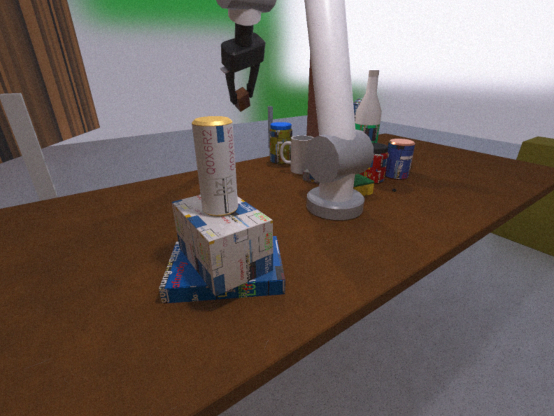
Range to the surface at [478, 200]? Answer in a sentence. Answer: I'd estimate 75.9 cm.
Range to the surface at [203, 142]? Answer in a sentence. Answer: I'd estimate 37.7 cm.
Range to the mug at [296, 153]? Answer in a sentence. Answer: I'd estimate 91.9 cm.
